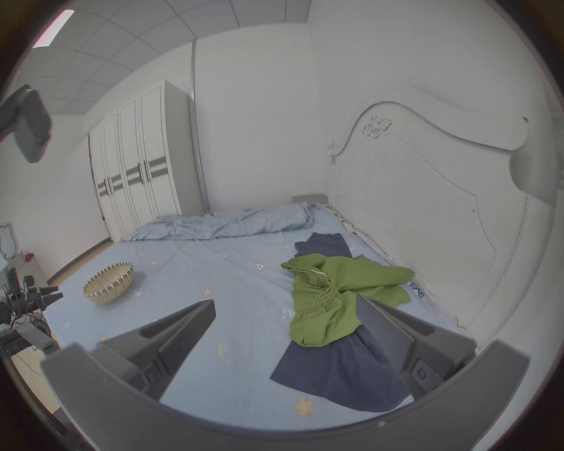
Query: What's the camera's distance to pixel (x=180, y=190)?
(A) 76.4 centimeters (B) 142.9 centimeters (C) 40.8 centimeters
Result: B
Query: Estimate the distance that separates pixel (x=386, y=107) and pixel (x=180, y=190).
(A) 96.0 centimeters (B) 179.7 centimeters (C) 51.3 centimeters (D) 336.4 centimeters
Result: B
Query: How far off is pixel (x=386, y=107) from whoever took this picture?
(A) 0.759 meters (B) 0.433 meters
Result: B
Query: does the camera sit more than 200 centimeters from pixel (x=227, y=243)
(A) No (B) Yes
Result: A
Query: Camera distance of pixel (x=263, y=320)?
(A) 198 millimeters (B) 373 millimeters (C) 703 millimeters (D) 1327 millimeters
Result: B
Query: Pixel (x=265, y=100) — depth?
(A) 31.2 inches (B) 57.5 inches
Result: B
